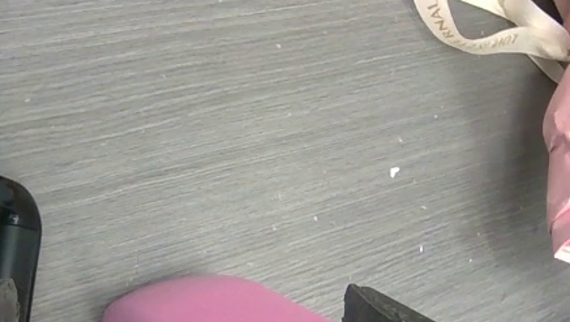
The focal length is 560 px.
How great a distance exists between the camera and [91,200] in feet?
1.112

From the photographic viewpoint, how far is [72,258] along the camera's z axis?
12.74 inches

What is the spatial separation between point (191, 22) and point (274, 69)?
0.070 m

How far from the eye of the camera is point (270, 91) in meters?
0.423

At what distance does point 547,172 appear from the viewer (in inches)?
21.44

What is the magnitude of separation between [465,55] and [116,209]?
1.112 ft

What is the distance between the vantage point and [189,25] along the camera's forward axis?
404 millimetres

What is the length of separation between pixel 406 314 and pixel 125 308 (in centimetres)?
21.9

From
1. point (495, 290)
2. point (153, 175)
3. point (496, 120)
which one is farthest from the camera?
point (496, 120)

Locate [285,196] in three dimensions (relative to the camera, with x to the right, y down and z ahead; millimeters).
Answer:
(-1, 25, 408)

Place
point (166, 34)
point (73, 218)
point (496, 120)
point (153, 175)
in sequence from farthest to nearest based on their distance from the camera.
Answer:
point (496, 120) → point (166, 34) → point (153, 175) → point (73, 218)

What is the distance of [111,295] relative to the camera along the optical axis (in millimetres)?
330

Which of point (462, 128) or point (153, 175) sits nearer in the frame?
point (153, 175)

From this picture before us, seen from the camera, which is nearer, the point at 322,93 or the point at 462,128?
the point at 322,93

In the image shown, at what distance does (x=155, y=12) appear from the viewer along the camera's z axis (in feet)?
1.291

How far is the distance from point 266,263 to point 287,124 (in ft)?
0.343

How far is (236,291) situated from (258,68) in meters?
0.191

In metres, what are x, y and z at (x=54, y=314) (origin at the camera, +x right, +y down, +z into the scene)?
(-0.136, 0.090, 0.310)

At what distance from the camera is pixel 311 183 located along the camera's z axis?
0.421 metres

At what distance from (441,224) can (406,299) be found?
7.0 centimetres

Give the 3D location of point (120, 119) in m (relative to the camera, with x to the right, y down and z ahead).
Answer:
(-0.108, -0.028, 0.361)

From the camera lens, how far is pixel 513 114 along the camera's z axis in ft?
1.775
